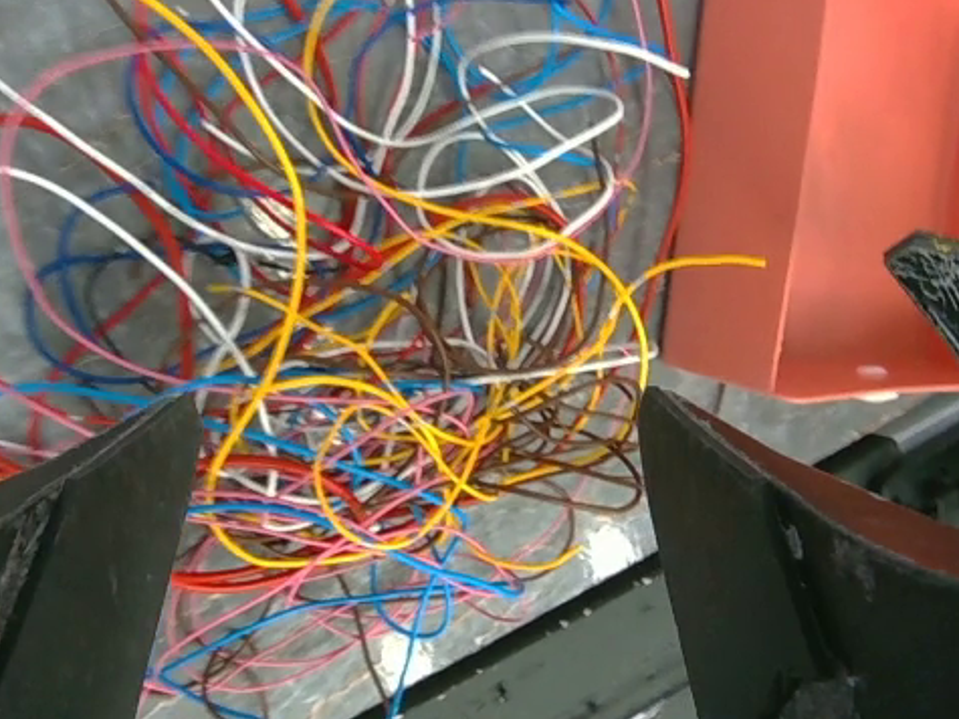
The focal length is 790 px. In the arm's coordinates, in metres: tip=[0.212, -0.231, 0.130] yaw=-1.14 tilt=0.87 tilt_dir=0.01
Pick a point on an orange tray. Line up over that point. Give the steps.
Orange tray: at (883, 17)
Where the gripper would land: (269, 341)
Error right in the picture ≈ 0.291 m
Error up in the picture ≈ 0.131 m
Picture right, in the arm's axes = (cos(yaw), sin(yaw)) = (cos(-1.14), sin(-1.14)) = (0.418, -0.909)
Picture up, in the arm's axes = (-sin(yaw), cos(yaw)) = (0.909, 0.418)
Move = error right × picture right + error up × picture up = 0.291 × (0.418, -0.909) + 0.131 × (0.909, 0.418) = (0.241, -0.210) m
Target = tip + move = (0.212, -0.231) + (0.241, -0.210) = (0.453, -0.441) m
Distance to move = √(0.241² + (-0.210)²) = 0.320 m
Already lined up (within 0.02 m)? 0.320 ≥ 0.02, so no
